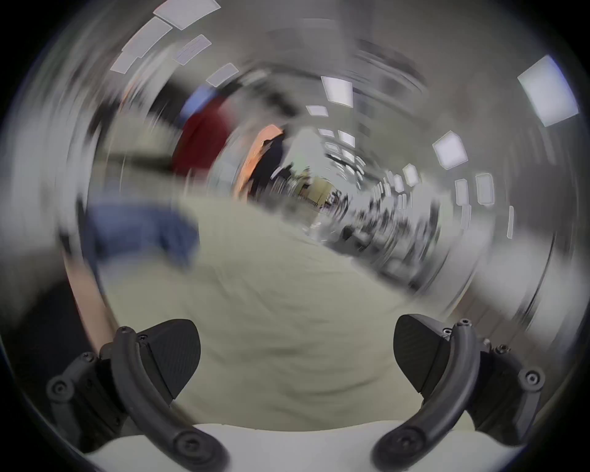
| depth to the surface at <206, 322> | 32 cm |
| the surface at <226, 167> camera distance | 271 cm |
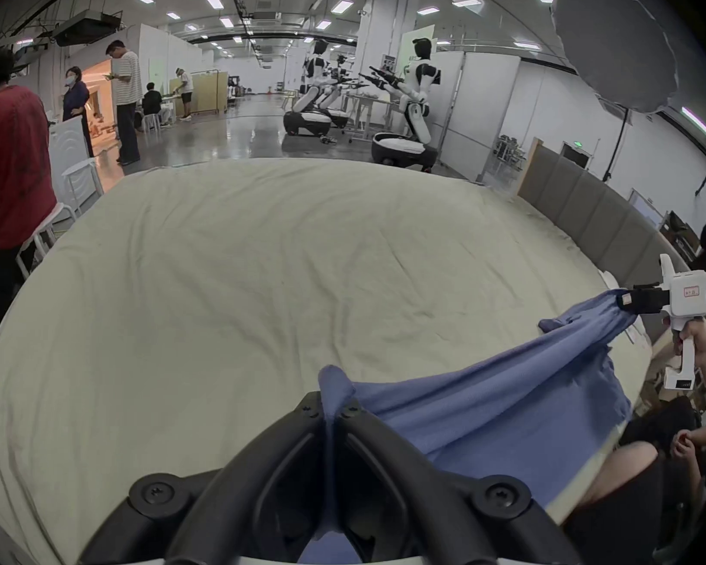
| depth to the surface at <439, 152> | 325 cm |
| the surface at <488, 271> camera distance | 49 cm |
